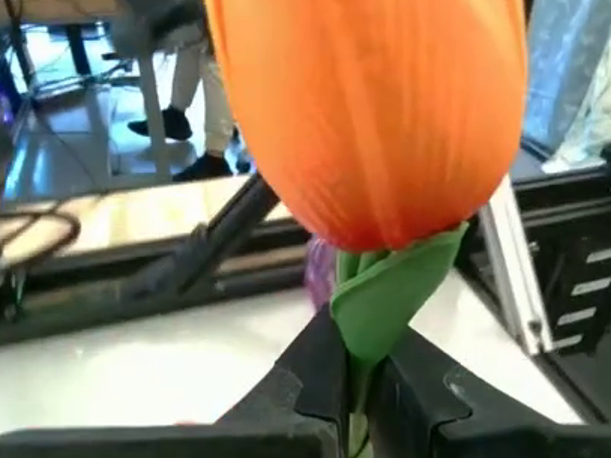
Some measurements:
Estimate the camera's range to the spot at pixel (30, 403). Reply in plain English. The depth is 0.293 m.
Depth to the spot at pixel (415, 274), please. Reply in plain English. 0.076 m or so.
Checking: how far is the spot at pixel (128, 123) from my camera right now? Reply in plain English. The depth is 2.180 m.
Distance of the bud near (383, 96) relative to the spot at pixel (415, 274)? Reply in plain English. Close to 0.028 m.
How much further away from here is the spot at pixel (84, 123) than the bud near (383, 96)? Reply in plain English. It's 2.122 m deeper.
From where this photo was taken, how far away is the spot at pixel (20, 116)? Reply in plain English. 2.222 m, roughly.
